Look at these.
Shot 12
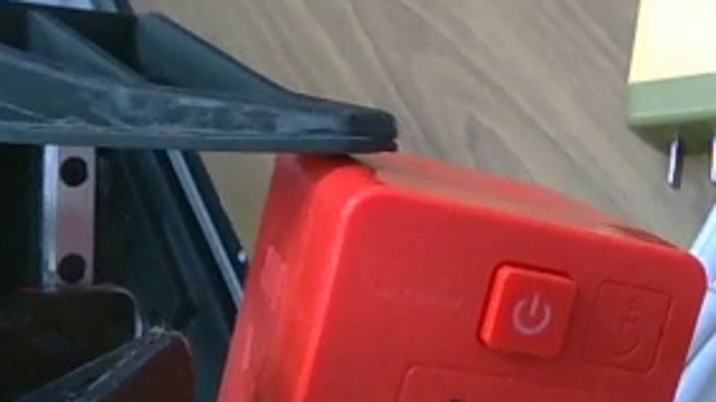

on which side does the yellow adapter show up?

Right.

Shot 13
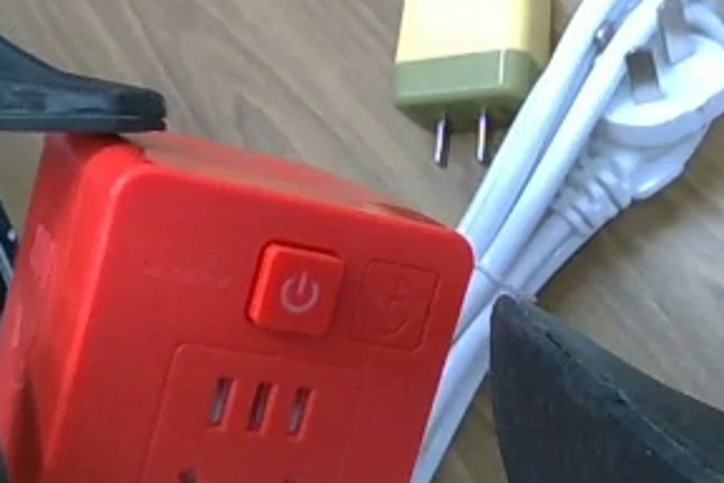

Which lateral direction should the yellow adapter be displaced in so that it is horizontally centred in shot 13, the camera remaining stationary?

Left.

